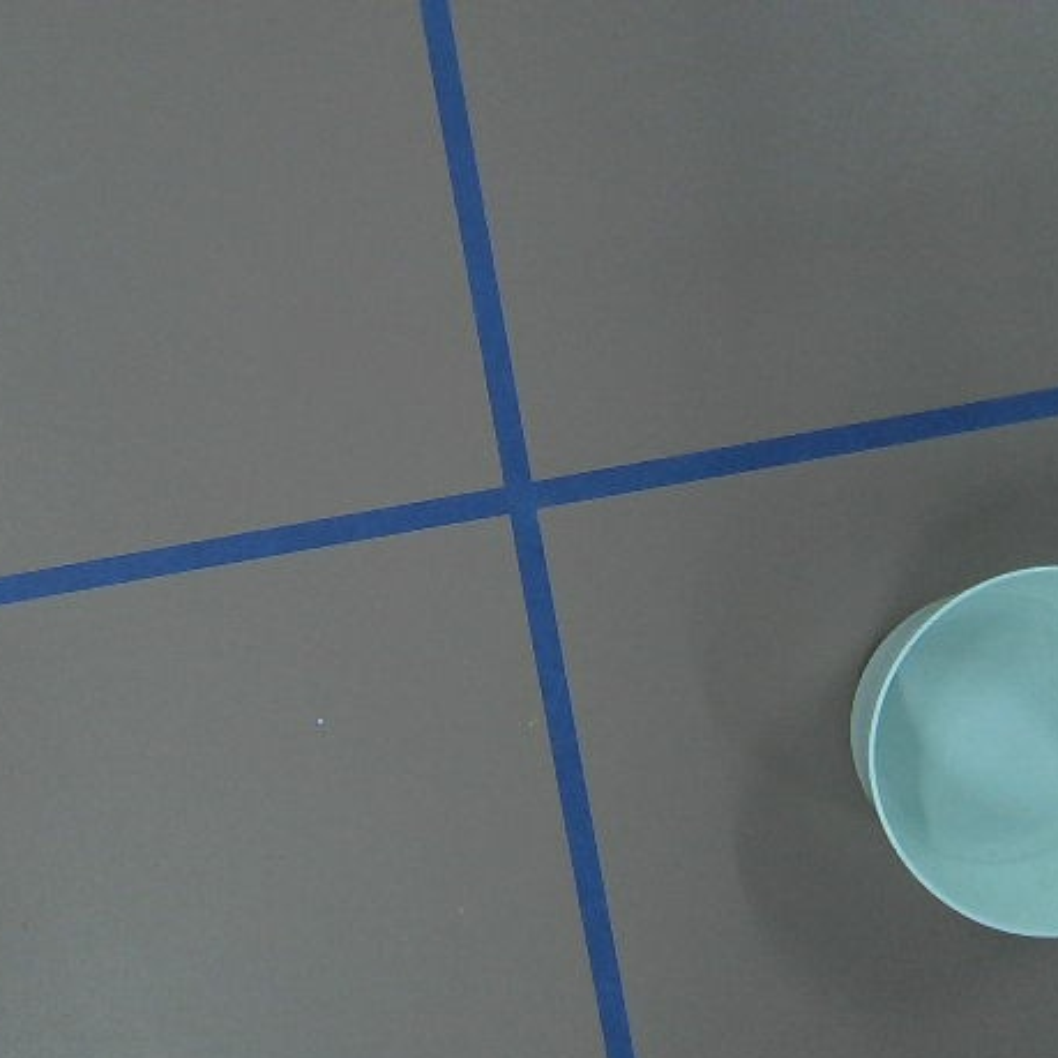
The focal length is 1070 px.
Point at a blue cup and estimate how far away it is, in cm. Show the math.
Pixel: (999, 704)
Endpoints: (998, 577), (998, 930)
Size in pixels = 930 - 577 = 353 px
True size: about 12.3 cm
Distance from the camera = focal length * true size / size in pixels = 1070 * 12.3 / 353 = 37.3 cm
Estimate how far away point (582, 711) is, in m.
0.395
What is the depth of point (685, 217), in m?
0.384
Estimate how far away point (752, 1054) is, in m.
0.402
